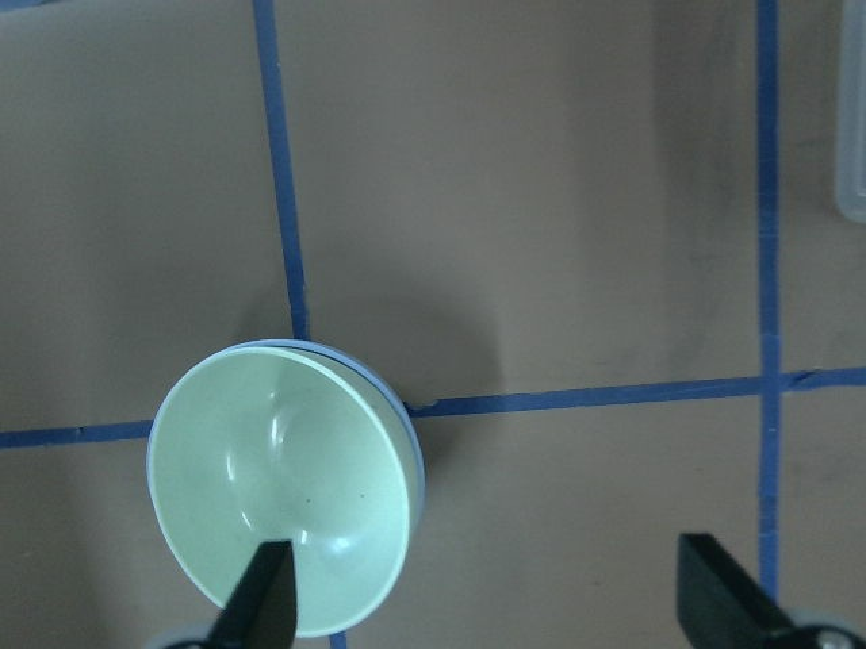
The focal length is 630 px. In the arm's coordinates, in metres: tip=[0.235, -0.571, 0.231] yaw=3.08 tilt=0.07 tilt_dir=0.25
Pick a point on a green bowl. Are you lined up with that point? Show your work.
Green bowl: pixel (278, 442)
Going straight down, the gripper lands at: (481, 370)
Gap right in the picture ≈ -0.120 m
Gap up in the picture ≈ -0.038 m
Picture right, in the arm's axes = (cos(yaw), sin(yaw)) = (cos(3.08), sin(3.08)) = (-0.998, 0.062)
Picture up, in the arm's axes = (-sin(yaw), cos(yaw)) = (-0.062, -0.998)
Move = gap right * picture right + gap up * picture up = -0.120 * (-0.998, 0.062) + (-0.038) * (-0.062, -0.998) = (0.122, 0.030) m
New position = tip + move = (0.235, -0.571) + (0.122, 0.030) = (0.357, -0.541) m
Distance to move = sqrt(0.122^2 + 0.030^2) = 0.126 m
Lined up (within 0.02 m)? 0.126 >= 0.02, so no
